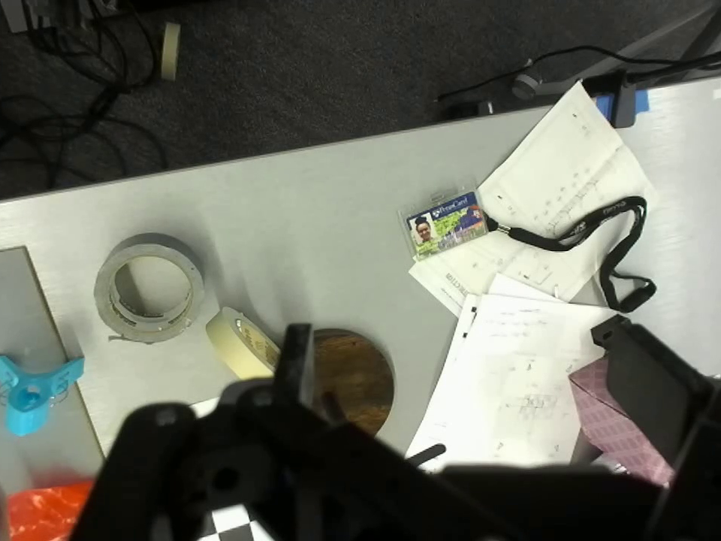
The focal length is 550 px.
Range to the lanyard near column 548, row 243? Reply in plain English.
Around 666 millimeters.
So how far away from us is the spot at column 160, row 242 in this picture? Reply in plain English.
531 millimeters or so.
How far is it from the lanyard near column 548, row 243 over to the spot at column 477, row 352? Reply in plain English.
Estimated: 163 millimeters.
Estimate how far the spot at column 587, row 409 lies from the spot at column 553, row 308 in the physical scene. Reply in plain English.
Around 150 millimeters, point to point.
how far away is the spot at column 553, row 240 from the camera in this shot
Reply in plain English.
667 millimeters.
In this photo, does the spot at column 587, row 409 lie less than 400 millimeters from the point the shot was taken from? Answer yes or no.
no
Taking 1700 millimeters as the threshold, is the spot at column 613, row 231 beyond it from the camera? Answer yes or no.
no
